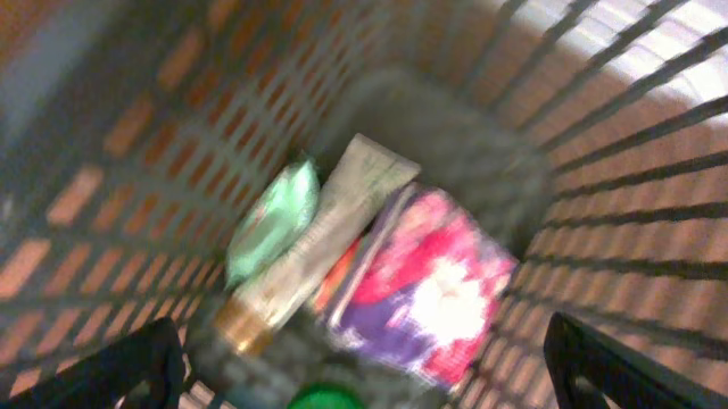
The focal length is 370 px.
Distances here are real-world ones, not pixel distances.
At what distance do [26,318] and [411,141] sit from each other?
0.309 meters

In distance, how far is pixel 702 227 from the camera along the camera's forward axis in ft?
0.633

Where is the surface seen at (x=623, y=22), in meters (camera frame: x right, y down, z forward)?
(0.153, -0.109, 0.217)

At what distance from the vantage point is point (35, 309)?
0.169 metres

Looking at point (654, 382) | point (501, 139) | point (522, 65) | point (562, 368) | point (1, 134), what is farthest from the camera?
point (501, 139)

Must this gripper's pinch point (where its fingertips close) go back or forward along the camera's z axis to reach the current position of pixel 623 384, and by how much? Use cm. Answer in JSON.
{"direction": "back", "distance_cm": 3.0}

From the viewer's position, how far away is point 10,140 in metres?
0.123

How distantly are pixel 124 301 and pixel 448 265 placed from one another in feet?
0.724

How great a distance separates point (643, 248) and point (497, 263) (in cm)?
10.3

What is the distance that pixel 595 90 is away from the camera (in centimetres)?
26.7

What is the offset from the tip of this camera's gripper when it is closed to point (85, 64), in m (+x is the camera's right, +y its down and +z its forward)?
(-0.099, -0.084, 0.036)

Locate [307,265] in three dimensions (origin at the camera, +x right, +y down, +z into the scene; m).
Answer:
(-0.047, 0.049, 0.300)

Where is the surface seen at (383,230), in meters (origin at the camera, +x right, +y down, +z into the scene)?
(0.014, 0.019, 0.290)

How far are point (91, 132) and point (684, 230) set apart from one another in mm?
294

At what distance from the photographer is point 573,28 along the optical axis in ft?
0.780

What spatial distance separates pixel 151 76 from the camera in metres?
0.157

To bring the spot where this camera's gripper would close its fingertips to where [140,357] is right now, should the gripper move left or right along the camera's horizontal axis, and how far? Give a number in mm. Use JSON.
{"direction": "left", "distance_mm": 49}

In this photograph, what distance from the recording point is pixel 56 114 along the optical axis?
131mm

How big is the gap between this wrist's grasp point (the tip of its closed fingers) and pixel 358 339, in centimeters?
19.3

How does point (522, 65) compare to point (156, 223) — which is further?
point (522, 65)

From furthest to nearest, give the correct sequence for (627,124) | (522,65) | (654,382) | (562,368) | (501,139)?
1. (501,139)
2. (522,65)
3. (627,124)
4. (562,368)
5. (654,382)

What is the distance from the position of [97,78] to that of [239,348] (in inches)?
8.28

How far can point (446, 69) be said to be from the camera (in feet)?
1.120

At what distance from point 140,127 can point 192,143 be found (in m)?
0.037

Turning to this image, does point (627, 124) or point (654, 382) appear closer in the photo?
point (654, 382)

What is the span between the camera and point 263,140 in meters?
0.269

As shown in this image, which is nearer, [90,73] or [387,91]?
[90,73]
